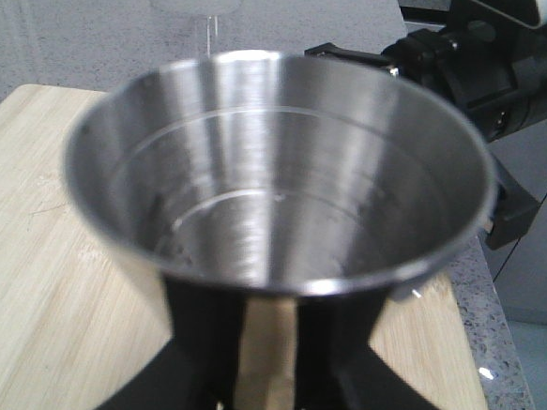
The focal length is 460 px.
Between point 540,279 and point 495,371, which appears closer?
point 495,371

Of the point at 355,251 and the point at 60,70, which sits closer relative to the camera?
the point at 355,251

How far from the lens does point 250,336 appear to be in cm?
6.1

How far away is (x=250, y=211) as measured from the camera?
125mm

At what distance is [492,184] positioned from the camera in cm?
7.2

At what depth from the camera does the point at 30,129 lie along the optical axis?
0.293m

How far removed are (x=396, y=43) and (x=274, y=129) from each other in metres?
0.151

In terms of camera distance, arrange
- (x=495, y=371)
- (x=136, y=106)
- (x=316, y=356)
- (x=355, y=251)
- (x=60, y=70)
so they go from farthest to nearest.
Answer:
(x=60, y=70)
(x=495, y=371)
(x=355, y=251)
(x=136, y=106)
(x=316, y=356)

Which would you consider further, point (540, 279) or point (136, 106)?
point (540, 279)

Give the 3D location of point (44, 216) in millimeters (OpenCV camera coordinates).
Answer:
(-118, 6, 239)

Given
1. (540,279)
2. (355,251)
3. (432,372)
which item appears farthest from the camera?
(540,279)

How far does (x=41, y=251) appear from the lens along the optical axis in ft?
0.729

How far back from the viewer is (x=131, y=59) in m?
0.417

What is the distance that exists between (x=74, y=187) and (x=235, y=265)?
0.199 ft

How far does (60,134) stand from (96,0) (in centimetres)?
29.9

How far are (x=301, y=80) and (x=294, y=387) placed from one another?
64 mm

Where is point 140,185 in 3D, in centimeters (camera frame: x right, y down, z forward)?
(-2.9, -0.4, 10.2)

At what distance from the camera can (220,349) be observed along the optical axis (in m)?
0.067

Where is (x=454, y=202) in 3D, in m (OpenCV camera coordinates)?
(0.032, -0.001, 0.082)

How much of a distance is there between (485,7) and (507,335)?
0.154m

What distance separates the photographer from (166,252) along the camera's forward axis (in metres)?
0.113

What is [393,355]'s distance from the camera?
0.641 feet

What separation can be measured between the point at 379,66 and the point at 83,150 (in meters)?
0.184
